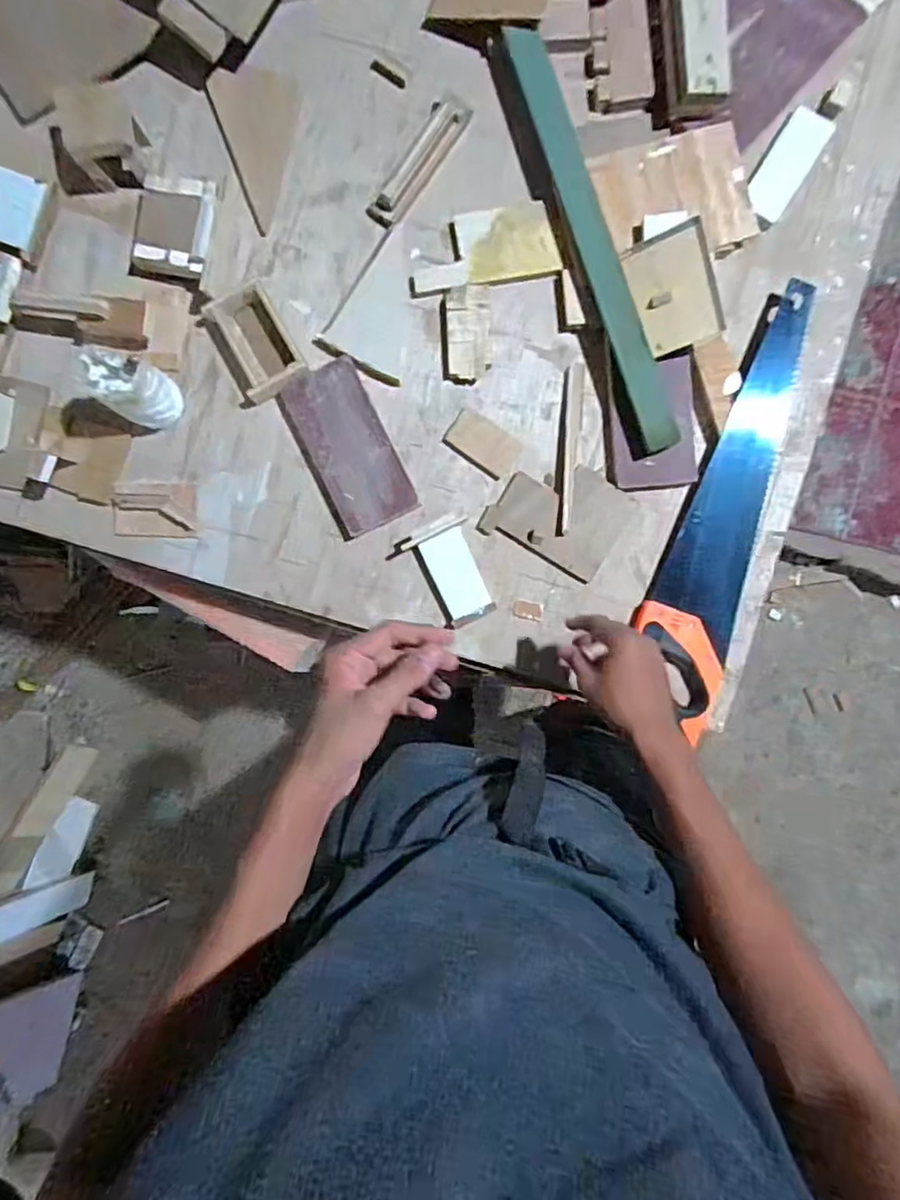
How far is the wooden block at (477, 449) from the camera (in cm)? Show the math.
Edge pixels: (452, 422), (515, 466)
Real span ≈ 9.1 cm
Span in pixels = √((515 - 452)² + (466 - 422)²) = 77 px
Focal length ≈ 600 px
Depth = focal length × real span / span in pixels = 600 × 9.1 / 77 = 70.9 cm
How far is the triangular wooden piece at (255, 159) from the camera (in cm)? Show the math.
Edge pixels: (213, 73), (270, 231)
Real span ≈ 19.7 cm
Span in pixels = √((270 - 213)² + (231 - 73)²) = 168 px
Depth = focal length × real span / span in pixels = 600 × 19.7 / 168 = 70.4 cm
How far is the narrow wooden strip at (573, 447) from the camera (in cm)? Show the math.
Edge pixels: (576, 360), (563, 535)
Real span ≈ 20.4 cm
Span in pixels = √((576 - 563)² + (535 - 360)²) = 175 px
Depth = focal length × real span / span in pixels = 600 × 20.4 / 175 = 69.9 cm
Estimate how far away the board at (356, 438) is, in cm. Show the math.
Edge pixels: (308, 370), (384, 526)
Real span ≈ 20.4 cm
Span in pixels = √((384 - 308)² + (526 - 370)²) = 174 px
Depth = focal length × real span / span in pixels = 600 × 20.4 / 174 = 70.3 cm
